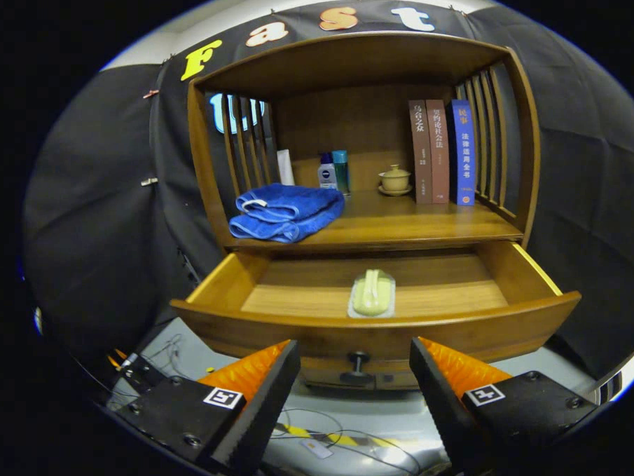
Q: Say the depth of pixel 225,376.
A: Approximately 8.9cm
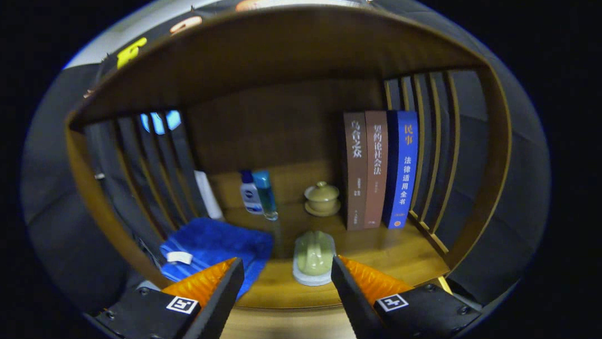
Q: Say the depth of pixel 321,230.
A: Approximately 37.3cm
